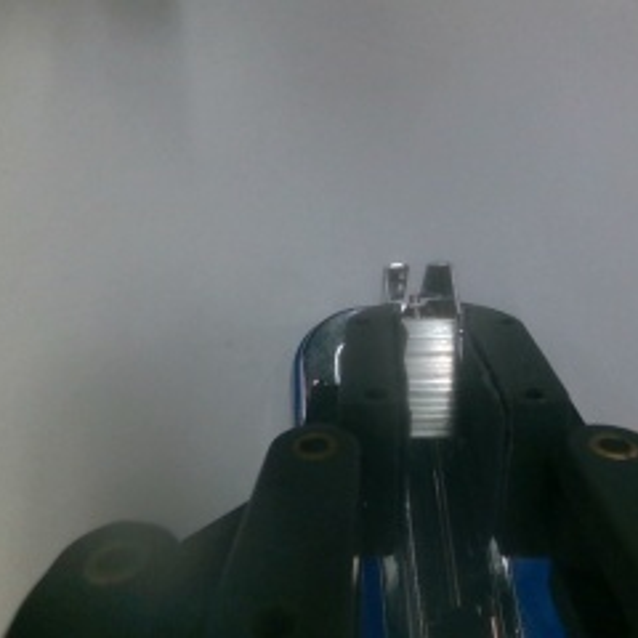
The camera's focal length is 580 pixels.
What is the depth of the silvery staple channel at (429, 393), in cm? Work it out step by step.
Actual size ~ 1.9 cm
Opposite edges: (429, 317), (429, 437)
Size in the image = 437 - 317 = 120 px
Distance from the camera = focal length * actual size / size in the image = 580 * 1.9 / 120 = 9.2 cm
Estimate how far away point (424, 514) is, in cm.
9.0
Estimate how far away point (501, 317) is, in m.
0.10
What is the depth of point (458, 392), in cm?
9.3
